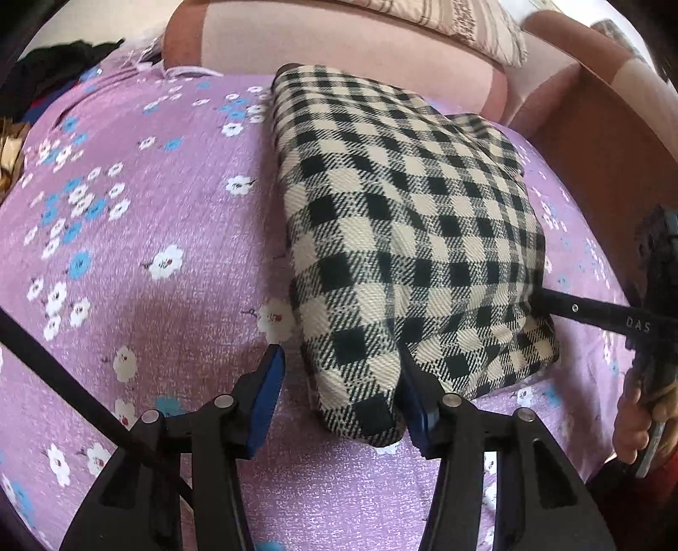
How far away does the spot at [331, 460] sit from the point where this was shot? Approx. 11.2 cm.
How far is the spot at [240, 131] from me, looking through this camera? Approx. 22.5 cm.
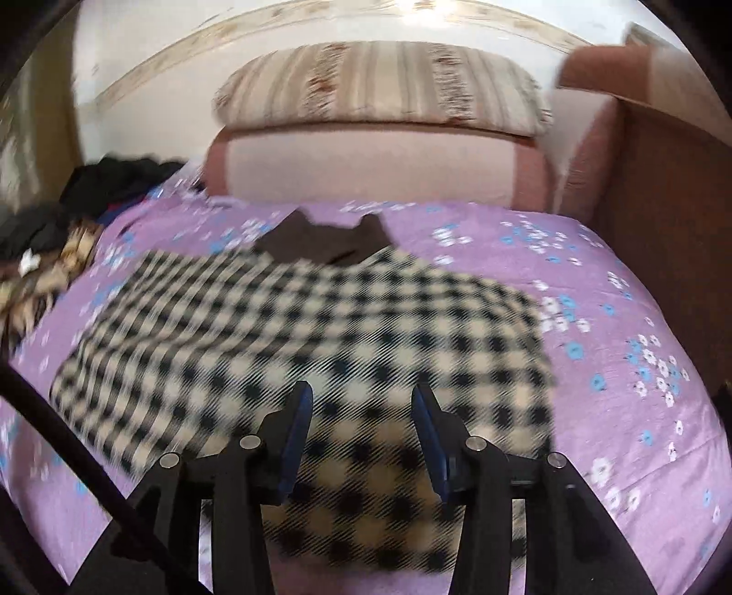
How far away does the spot at [399, 206] sit from the point where this was shot? Approx. 49.8 cm.
How far is the spot at [337, 364] from me, looking through this camera? Approx. 18.1 cm.
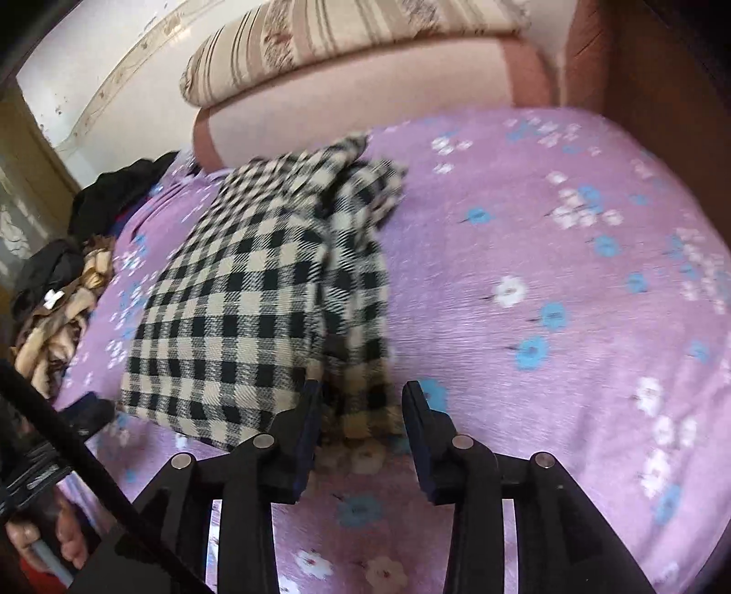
How far away does the spot at [456, 453] sit from the point where this was shot? Approx. 7.1 cm.
How far is the spot at [441, 527] from me, looking through this camera? Approx. 10.8 cm.
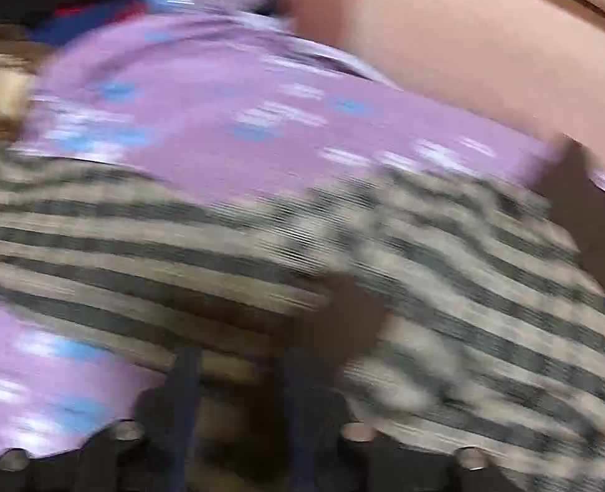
How far away does the spot at [291, 38] sit from the point where this was shot? Approx. 40.8 cm.
How far is the spot at [250, 12] from me, looking through this camera? Approx. 41.0 cm.
